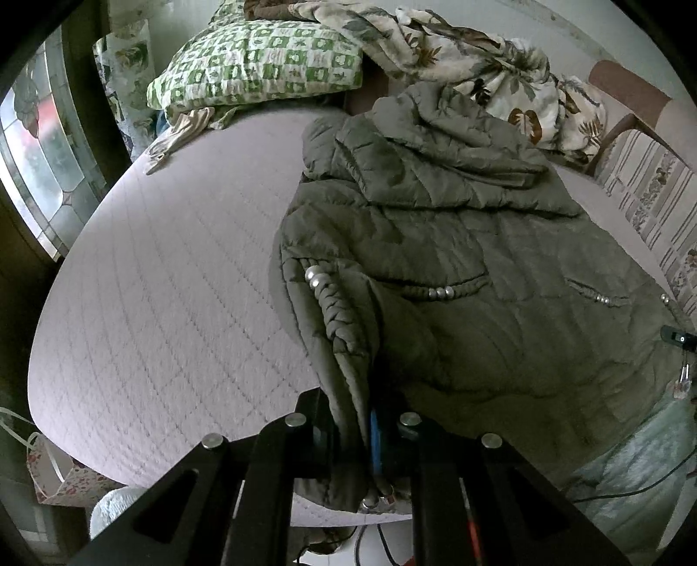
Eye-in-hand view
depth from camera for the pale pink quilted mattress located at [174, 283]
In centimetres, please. 24.4 cm
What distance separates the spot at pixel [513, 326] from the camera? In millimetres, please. 201 mm
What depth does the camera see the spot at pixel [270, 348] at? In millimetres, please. 214 mm
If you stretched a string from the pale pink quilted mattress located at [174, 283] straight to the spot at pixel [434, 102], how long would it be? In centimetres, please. 42.1 cm
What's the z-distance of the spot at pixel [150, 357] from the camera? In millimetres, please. 196 mm
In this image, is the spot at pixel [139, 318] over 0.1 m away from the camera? yes
